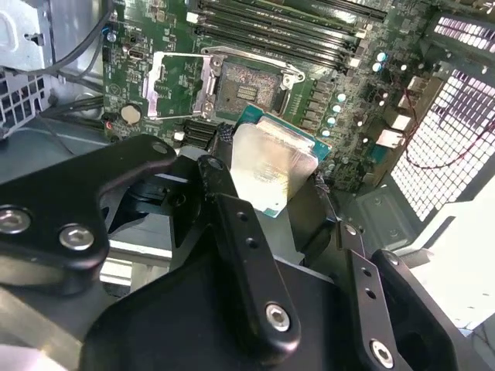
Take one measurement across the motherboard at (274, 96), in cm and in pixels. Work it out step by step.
Physical span ≈ 29.9 cm
Edge pixels: (104, 96), (401, 96)
Apparent span = 401 - 104 = 297 px
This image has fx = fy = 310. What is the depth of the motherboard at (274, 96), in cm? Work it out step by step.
Distance from the camera = focal length · physical span / apparent span = 310 · 29.9 / 297 = 31.2 cm
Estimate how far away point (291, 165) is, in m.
0.15
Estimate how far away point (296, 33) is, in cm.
27.6
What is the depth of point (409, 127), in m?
0.30
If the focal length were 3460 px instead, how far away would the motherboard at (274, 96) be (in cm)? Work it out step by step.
Distance from the camera = focal length · physical span / apparent span = 3460 · 29.9 / 297 = 348.3 cm
